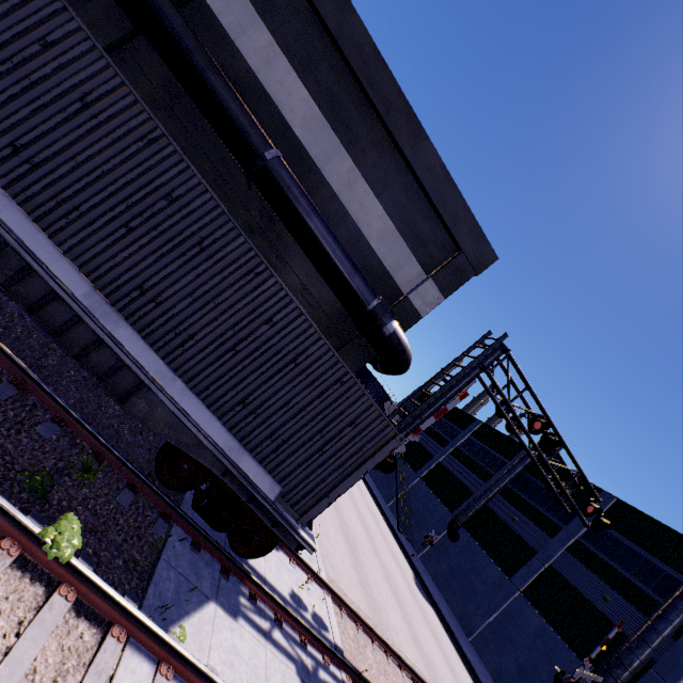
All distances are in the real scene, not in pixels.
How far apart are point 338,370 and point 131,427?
14.4 ft

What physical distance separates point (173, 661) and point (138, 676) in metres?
0.46

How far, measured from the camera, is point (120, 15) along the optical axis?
8680mm

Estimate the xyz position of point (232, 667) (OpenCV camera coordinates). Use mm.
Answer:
(-1585, 4725, 4949)

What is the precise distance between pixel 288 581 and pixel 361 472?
372 cm

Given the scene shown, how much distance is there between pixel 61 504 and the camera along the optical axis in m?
4.55

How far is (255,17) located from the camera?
9.55 metres

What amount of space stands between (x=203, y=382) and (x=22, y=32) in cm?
556

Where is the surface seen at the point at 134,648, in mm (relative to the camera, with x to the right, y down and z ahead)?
(-2392, 3553, 3955)

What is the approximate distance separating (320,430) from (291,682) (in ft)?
13.7

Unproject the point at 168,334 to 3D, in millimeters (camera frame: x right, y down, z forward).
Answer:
(-2884, -115, 5680)

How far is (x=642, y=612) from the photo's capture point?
1994cm

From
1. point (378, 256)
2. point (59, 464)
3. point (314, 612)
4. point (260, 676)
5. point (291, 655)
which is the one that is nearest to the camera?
point (59, 464)

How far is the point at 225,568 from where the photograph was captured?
20.6ft

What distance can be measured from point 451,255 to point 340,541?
12.7 meters

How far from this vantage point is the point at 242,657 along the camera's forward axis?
5242mm

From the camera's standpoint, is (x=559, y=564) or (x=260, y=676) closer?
(x=260, y=676)

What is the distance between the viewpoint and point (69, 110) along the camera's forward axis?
5000mm

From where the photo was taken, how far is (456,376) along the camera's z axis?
10.6 meters

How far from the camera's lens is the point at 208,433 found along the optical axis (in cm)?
585

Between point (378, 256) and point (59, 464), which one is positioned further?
point (378, 256)

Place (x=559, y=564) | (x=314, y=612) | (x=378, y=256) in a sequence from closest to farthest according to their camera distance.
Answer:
(x=314, y=612), (x=378, y=256), (x=559, y=564)
